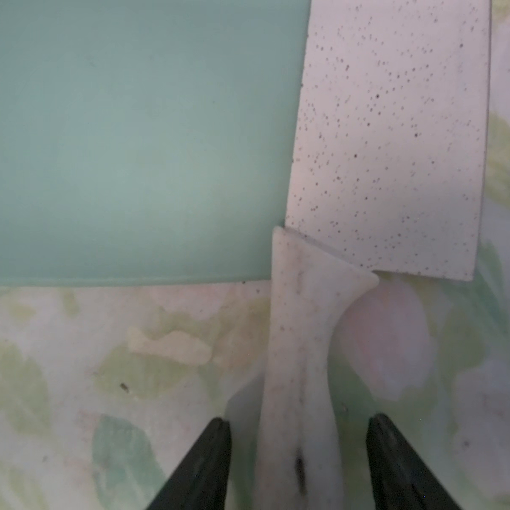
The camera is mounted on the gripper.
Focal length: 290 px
> For this frame, decide whether the end effector is aligned with the white speckled knife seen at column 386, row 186 to within 3 cm.
No
> Move the end effector until it points at the cream handle — how far in each direction, sideways and vertical?
0.9 cm to the right, then 4.0 cm up
> Determine the axial distance between the fingertips and the white speckled knife.
~4.1 cm
